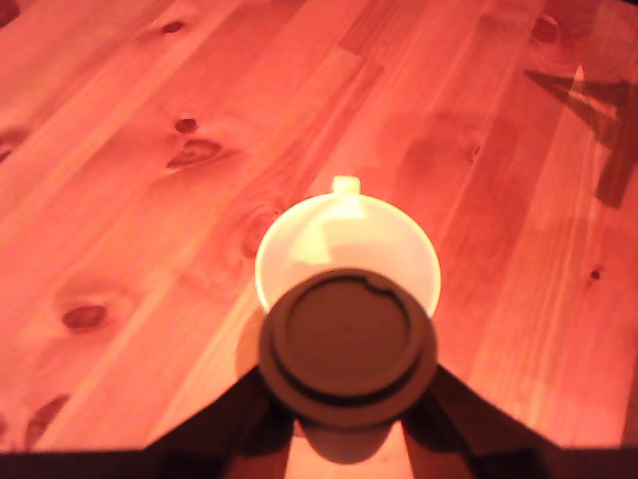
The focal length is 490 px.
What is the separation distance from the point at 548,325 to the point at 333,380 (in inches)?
9.73

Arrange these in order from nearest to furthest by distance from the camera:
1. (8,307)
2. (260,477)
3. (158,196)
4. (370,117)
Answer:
(260,477) < (8,307) < (158,196) < (370,117)

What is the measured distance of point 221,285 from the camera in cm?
29.7

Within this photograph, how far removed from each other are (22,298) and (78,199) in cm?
7.0

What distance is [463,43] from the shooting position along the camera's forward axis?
42.1 centimetres

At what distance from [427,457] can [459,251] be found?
23.9 centimetres

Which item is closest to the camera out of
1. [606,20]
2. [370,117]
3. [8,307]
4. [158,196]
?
[8,307]

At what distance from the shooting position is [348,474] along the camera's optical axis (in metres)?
0.251

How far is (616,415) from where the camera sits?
27.4 centimetres

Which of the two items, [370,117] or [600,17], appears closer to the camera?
[370,117]

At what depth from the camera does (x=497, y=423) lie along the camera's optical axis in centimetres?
8.3

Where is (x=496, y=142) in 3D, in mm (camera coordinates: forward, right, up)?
(369, 132, 72)

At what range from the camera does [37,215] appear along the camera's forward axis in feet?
1.020

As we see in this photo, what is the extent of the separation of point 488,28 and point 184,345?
0.364 m

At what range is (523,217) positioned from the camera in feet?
1.104

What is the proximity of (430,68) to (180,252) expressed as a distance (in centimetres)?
24.8

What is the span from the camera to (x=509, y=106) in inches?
15.29

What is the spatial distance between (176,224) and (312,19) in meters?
0.222

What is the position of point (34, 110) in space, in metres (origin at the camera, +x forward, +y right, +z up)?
(0.351, -0.198, 0.090)

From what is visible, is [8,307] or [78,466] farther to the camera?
[8,307]

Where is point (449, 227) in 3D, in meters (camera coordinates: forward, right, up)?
(0.328, 0.086, 0.008)

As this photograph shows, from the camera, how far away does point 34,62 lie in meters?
0.374

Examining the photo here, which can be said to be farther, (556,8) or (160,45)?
(556,8)
